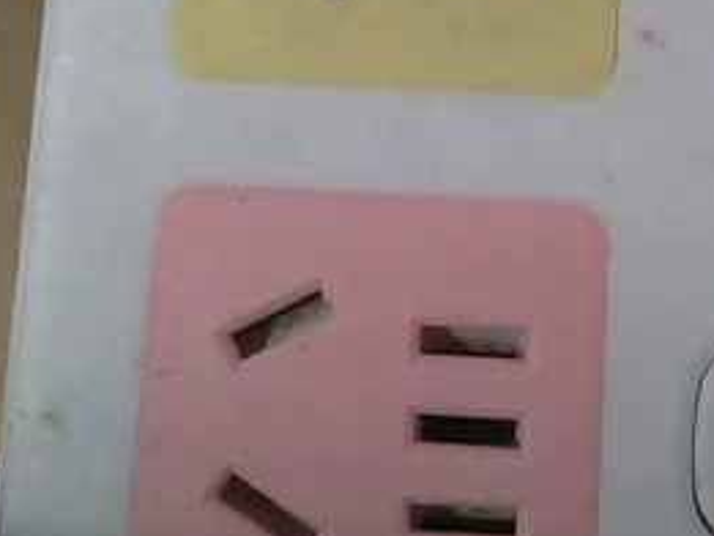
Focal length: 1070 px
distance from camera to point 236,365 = 7.9 cm
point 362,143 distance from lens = 7.8 cm
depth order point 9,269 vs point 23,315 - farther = Point 9,269
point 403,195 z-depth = 7.7 cm
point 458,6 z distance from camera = 7.6 cm
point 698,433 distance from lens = 7.3 cm
